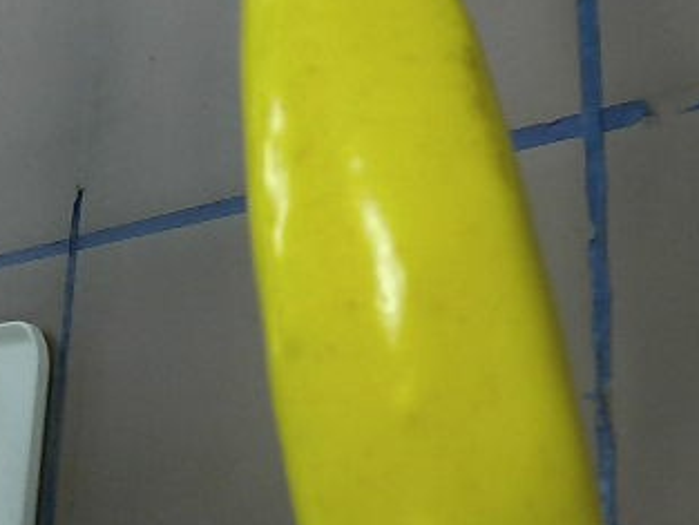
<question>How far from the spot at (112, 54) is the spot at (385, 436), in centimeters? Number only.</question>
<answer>61.6</answer>
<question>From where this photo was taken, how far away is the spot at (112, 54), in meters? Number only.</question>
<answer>0.696</answer>
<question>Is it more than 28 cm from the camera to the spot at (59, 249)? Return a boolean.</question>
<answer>true</answer>
